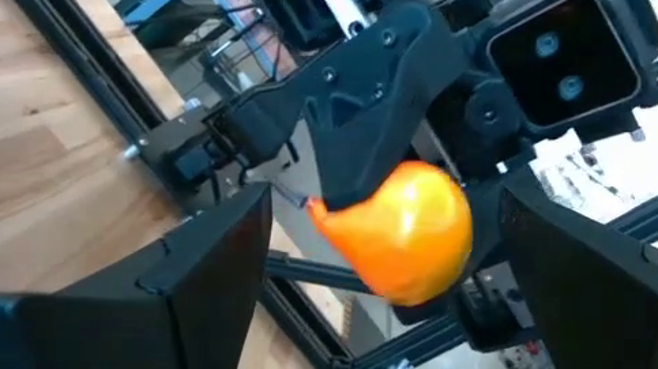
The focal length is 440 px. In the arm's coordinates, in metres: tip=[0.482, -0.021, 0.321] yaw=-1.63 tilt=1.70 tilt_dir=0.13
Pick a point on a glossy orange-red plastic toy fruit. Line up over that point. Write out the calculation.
Glossy orange-red plastic toy fruit: pixel (402, 234)
Where the gripper would land: (383, 206)
Gap right in the picture ≈ 0.003 m
Gap up in the picture ≈ -0.014 m
Picture right, in the arm's axes = (cos(yaw), sin(yaw)) = (cos(-1.63), sin(-1.63)) = (-0.059, -0.998)
Picture up, in the arm's axes = (-sin(yaw), cos(yaw)) = (0.998, -0.059)
Move = gap right × picture right + gap up × picture up = 0.003 × (-0.059, -0.998) + (-0.014) × (0.998, -0.059) = (-0.014, -0.002) m
New position = tip + move = (0.482, -0.021) + (-0.014, -0.002) = (0.468, -0.023) m
Distance to move = √((-0.014)² + (-0.002)²) = 0.014 m
Lined up to begin with (within 0.02 m)? 0.014 < 0.02, so yes
